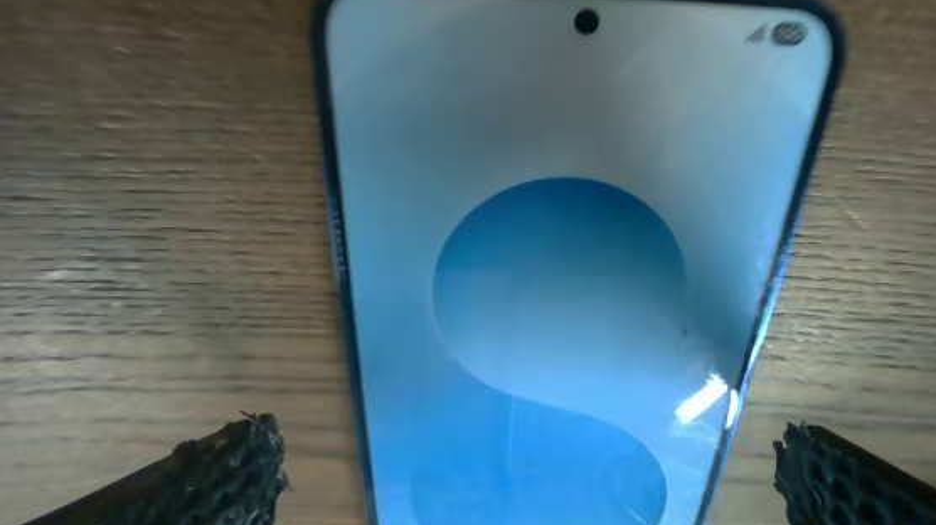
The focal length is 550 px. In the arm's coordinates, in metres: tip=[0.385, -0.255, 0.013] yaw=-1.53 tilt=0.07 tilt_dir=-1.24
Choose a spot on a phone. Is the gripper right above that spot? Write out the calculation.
Phone: at (574, 121)
Going straight down, the gripper lands at: (530, 399)
Offset right in the image ~ 0.007 m
Offset up in the image ~ 0.055 m
Image right, in the arm's axes = (cos(yaw), sin(yaw)) = (cos(-1.53), sin(-1.53)) = (0.041, -0.999)
Image up, in the arm's axes = (-sin(yaw), cos(yaw)) = (0.999, 0.041)
Move = offset right * image right + offset up * image up = 0.007 * (0.041, -0.999) + 0.055 * (0.999, 0.041) = (0.055, -0.005) m
Target = tip + move = (0.385, -0.255) + (0.055, -0.005) = (0.440, -0.260) m
Length of the move = sqrt(0.055**2 + (-0.005)**2) = 0.055 m
Lined up (within 0.02 m)? 0.055 >= 0.02, so no
